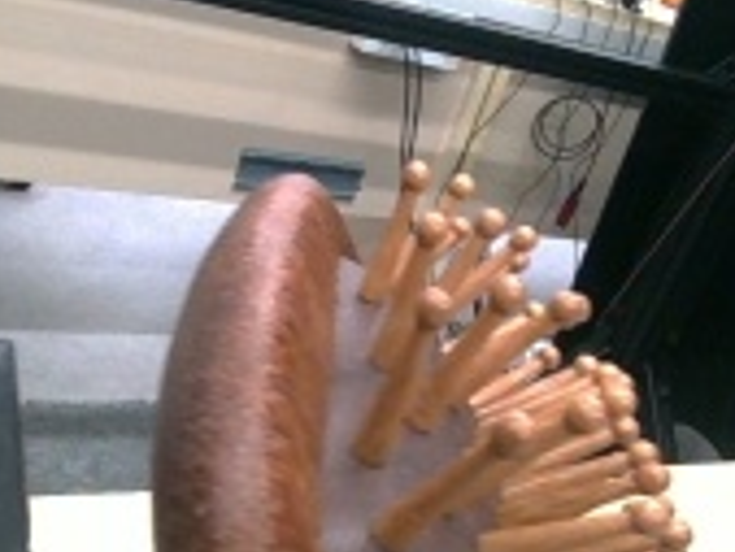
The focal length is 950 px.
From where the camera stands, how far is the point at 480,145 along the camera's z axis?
1582mm

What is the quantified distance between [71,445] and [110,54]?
546 mm

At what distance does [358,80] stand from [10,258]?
75.3cm

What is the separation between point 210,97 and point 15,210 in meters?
0.752

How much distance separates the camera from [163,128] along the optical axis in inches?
52.76

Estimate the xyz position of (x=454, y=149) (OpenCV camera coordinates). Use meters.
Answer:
(0.139, -0.204, 1.565)

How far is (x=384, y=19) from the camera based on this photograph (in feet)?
3.422

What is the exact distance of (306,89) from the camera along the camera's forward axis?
1.397 m

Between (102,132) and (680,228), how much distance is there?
0.816 m

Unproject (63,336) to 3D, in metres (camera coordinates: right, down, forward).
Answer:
(-0.512, 0.102, 1.553)

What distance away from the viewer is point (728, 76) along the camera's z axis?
1.298 meters

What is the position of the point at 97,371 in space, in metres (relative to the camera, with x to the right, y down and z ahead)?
(-0.436, 0.155, 1.495)

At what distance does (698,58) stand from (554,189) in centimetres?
44.1

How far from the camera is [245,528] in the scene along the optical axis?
64 millimetres

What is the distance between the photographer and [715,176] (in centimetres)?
130.4

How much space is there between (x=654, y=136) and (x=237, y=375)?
133.4 cm

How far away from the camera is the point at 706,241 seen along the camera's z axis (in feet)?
4.403

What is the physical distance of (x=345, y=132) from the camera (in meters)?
1.470
